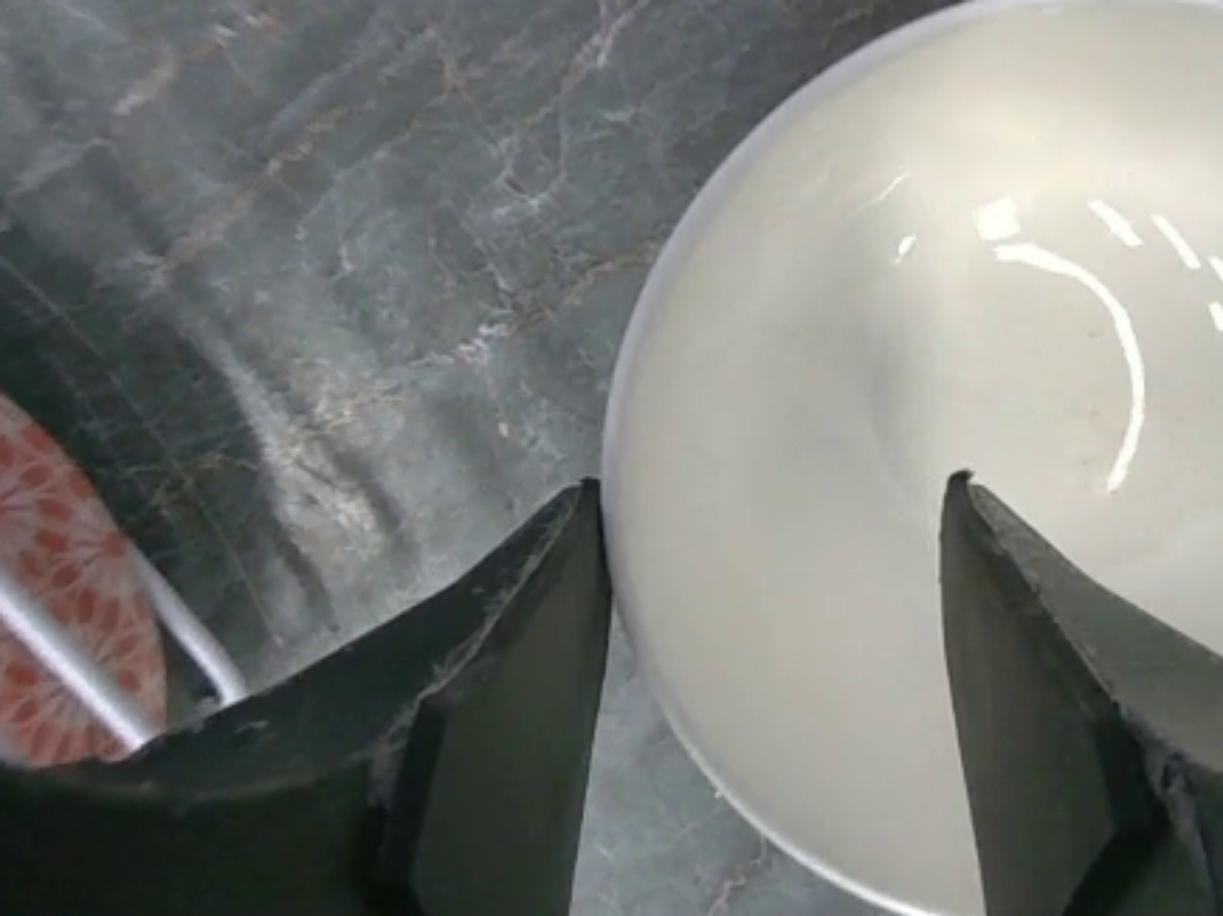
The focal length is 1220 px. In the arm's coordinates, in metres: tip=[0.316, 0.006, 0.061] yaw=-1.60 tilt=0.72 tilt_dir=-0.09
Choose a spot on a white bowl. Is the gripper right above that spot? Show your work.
White bowl: pixel (1179, 398)
Spot straight below the gripper: (770, 475)
Error right in the picture ≈ 0.063 m
Error up in the picture ≈ 0.007 m
Picture right, in the arm's axes = (cos(yaw), sin(yaw)) = (cos(-1.60), sin(-1.60)) = (-0.029, -1.000)
Picture up, in the arm's axes = (-sin(yaw), cos(yaw)) = (1.000, -0.029)
Move = error right · picture right + error up · picture up = 0.063 · (-0.029, -1.000) + 0.007 · (1.000, -0.029) = (0.005, -0.063) m
Goal = tip + move = (0.316, 0.006) + (0.005, -0.063) = (0.321, -0.057) m
Length of the move = √(0.005² + (-0.063)²) = 0.063 m
Lined up (within 0.02 m)? 0.063 ≥ 0.02, so no
